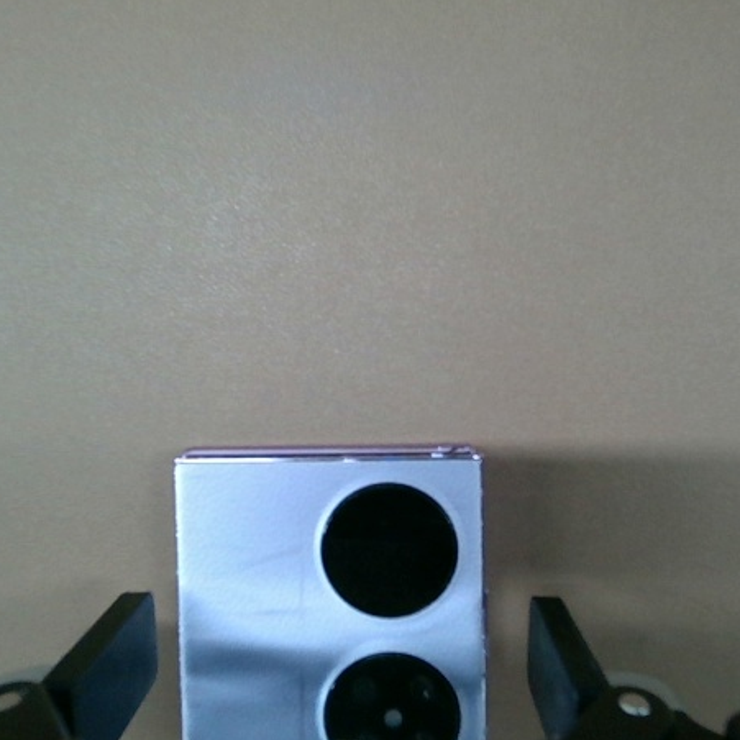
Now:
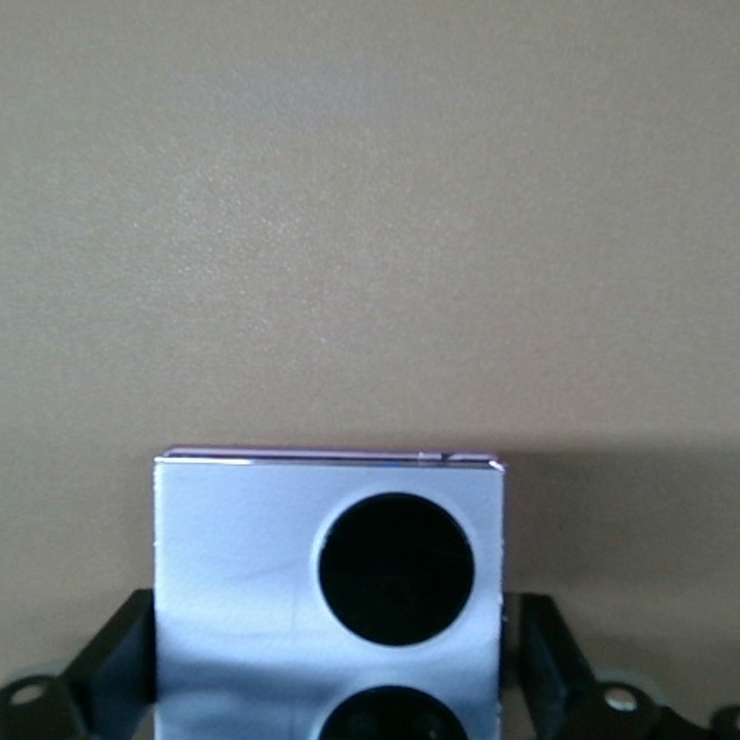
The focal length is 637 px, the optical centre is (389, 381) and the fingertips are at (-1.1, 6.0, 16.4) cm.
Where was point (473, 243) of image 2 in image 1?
[469, 265]
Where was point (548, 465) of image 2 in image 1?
[537, 463]
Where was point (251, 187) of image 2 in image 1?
[273, 215]
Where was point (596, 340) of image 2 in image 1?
[579, 351]
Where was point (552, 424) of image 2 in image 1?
[540, 425]
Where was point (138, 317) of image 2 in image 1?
[171, 330]
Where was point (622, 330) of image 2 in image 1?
[602, 342]
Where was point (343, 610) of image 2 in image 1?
[344, 588]
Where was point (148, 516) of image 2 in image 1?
[170, 510]
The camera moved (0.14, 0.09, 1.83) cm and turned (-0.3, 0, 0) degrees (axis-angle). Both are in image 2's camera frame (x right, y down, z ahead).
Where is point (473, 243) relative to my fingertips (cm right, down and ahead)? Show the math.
Same point in image 1: (469, 265)
Lens distortion: small
Without the rotation = (469, 265) rotated by (0.3, 0, 0) degrees = (469, 262)
Shift in y = 262 - 243 = 19 px
Pixels from centre = 262 - 381 = -119 px
Depth = (focal length · move down - pixels from centre · move ahead) / shift = (637 · 0.09 - (-119) · 1.83) / 19 = (57.33 - (-217.77)) / 19 = 275.1 / 19 = 14.5 cm
Right of the camera = (x - centre x) · depth / focal length = (473 - 389) · 14.5 / 637 = 1.9 cm
Down from the camera = (y - centre y) · depth / focal length = (243 - 381) · 14.5 / 637 = -3.1 cm
Offset = (right, down, depth) - fingertips = (1.9, -3.1, 14.5) - (-1.1, 6.0, 16.4) = (3.0, -9.1, -1.9) cm
Between the fingers? no
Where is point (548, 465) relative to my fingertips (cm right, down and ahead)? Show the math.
Same point in image 1: (537, 463)
Lens distortion: small, but the parallax is too slight for a reliable depth
Depth ≈ 14.5 cm
Right of the camera = (x - centre x) · depth / focal length = (548 - 389) · 14.5 / 637 = 3.6 cm
Down from the camera = (y - centre y) · depth / focal length = (465 - 381) · 14.5 / 637 = 1.9 cm
Offset = (right, down, depth) - fingertips = (3.6, 1.9, 14.5) - (-1.1, 6.0, 16.4) = (4.7, -4.1, -1.9) cm
Between the fingers? no
